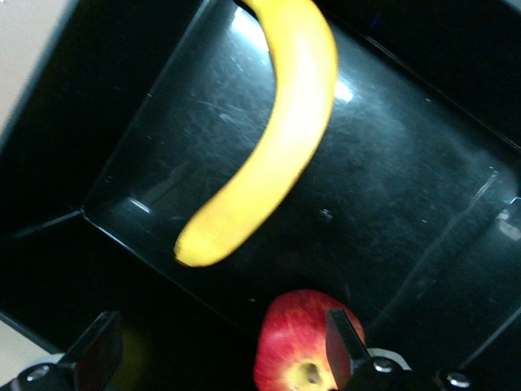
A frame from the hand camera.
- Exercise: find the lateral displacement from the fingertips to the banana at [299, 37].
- Right: 39 millimeters
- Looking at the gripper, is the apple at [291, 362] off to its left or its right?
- Right
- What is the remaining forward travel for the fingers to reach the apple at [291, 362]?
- Roughly 32 millimeters
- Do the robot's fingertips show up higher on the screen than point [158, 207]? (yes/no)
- No
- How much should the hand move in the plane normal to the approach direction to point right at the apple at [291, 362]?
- Right: 36 millimeters / down: 42 millimeters
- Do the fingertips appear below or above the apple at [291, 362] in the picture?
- Above
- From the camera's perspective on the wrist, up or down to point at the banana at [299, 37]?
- Up
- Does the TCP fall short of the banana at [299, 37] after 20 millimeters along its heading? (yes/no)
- Yes
